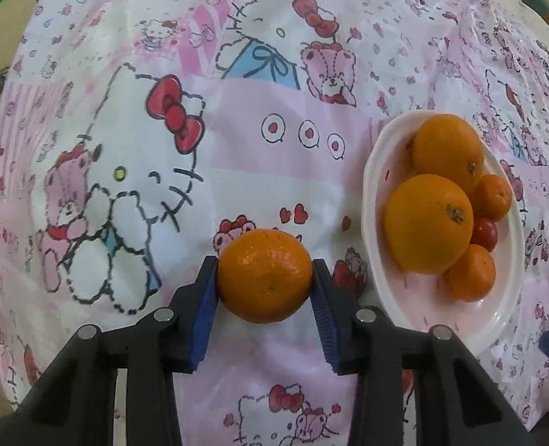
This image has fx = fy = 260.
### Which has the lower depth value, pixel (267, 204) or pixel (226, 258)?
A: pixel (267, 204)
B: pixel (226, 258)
B

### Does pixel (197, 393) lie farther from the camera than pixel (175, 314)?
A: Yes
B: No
A

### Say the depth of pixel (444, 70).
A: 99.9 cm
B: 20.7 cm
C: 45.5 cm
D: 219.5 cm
B

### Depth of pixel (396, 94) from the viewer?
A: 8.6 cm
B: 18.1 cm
B

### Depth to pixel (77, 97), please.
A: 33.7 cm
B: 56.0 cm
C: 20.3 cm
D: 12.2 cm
D

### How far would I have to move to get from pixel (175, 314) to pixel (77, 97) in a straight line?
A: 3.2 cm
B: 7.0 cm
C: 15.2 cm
C

